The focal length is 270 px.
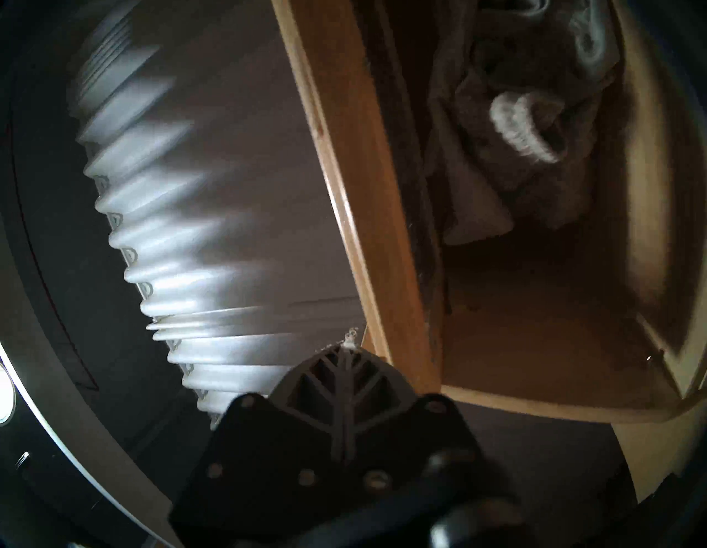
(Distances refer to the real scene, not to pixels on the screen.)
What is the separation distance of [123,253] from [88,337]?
2.660ft

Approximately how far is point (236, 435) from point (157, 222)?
1625mm

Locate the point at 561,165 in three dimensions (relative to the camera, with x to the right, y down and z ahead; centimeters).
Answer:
(15.0, -7.6, 16.8)

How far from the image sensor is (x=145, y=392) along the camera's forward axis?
2070mm

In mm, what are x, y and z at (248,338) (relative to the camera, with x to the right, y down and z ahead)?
(-549, 354, 1419)

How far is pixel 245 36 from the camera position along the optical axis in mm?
839

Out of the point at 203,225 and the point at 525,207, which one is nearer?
the point at 525,207

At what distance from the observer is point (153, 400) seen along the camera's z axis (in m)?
2.129

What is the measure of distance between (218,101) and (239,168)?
11.02 inches

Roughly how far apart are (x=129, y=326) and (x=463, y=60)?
2.616 m

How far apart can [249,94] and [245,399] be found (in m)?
1.165

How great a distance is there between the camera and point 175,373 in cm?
223.5

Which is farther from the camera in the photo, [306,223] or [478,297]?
[306,223]

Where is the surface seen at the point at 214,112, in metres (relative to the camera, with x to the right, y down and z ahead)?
(-0.552, -0.654, 1.000)

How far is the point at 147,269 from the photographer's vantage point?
1466 millimetres

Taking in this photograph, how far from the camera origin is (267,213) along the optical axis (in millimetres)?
1122

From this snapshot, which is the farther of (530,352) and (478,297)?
(478,297)

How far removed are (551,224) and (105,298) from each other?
2.521 meters

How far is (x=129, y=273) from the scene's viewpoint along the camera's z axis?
4.963 ft

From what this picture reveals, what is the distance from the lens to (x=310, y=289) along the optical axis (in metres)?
1.204

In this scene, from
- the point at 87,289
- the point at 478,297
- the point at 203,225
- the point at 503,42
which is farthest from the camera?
the point at 87,289

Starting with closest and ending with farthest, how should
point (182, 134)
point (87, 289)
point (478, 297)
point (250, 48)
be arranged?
point (478, 297) → point (250, 48) → point (182, 134) → point (87, 289)

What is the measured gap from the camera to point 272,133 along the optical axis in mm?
975
